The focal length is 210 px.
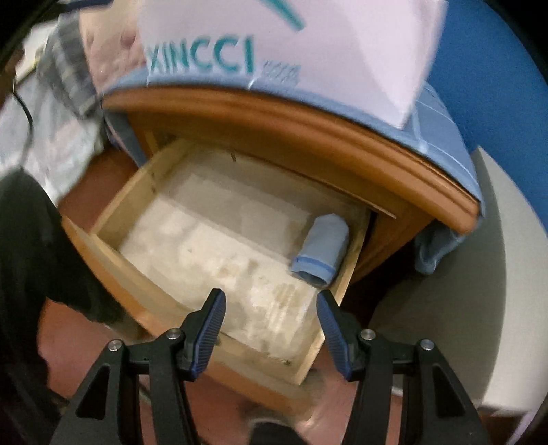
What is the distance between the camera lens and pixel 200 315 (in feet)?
0.305

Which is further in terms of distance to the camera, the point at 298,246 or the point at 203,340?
the point at 298,246

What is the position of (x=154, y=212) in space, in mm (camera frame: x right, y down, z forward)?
(-195, -39, 317)

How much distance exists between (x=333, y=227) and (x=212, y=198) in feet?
0.637

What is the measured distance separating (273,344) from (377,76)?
0.294 metres

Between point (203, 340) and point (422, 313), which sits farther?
point (422, 313)

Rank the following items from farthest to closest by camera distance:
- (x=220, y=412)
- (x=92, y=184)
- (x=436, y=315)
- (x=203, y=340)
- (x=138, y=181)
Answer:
(x=92, y=184)
(x=220, y=412)
(x=138, y=181)
(x=436, y=315)
(x=203, y=340)

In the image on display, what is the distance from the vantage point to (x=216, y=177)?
0.352 m

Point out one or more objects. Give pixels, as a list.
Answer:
- open drawer (136, 277)

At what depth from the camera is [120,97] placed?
7.85 inches

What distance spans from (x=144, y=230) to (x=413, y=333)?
464mm

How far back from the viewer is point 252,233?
0.306 meters

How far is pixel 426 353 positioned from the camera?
0.188ft

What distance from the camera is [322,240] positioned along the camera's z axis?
26.2 centimetres

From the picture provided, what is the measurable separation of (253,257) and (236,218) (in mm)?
69

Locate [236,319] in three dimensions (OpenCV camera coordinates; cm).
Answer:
(-4.3, 10.7, 25.4)

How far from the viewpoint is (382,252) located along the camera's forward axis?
252mm

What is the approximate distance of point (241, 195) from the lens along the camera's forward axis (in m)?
0.336
